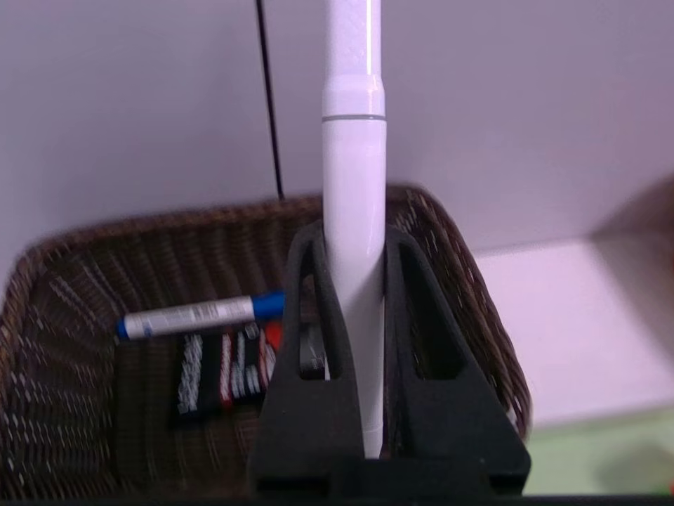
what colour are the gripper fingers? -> Black
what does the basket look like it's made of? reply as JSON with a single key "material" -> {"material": "woven wicker or rattan-style strands"}
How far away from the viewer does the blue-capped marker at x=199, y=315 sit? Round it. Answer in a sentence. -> The blue-capped marker at x=199, y=315 sits 36 centimeters from the camera.
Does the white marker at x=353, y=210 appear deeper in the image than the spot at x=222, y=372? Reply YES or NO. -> NO.
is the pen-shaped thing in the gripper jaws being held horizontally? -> No, it's held upright, roughly vertical in the image.
